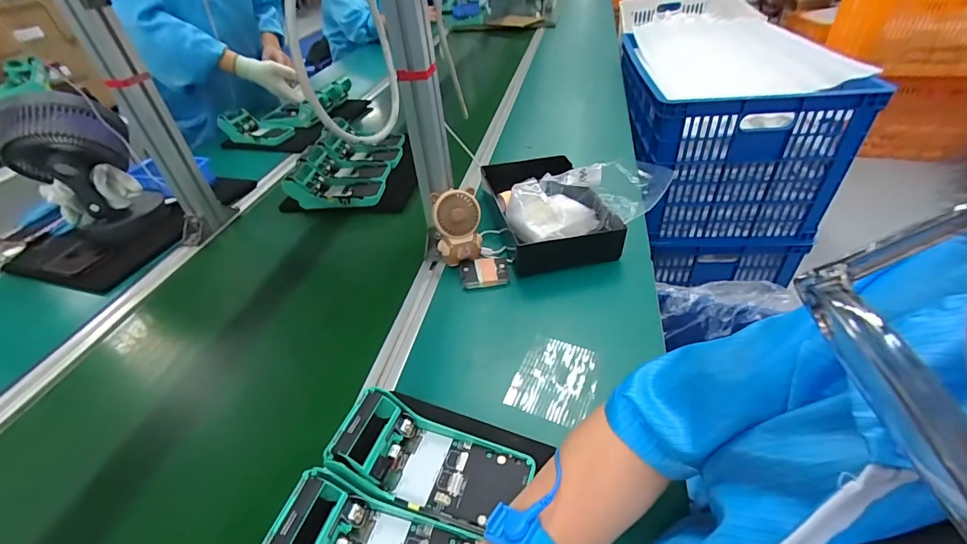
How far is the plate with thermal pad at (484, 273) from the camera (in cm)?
61.2
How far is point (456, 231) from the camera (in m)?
0.587
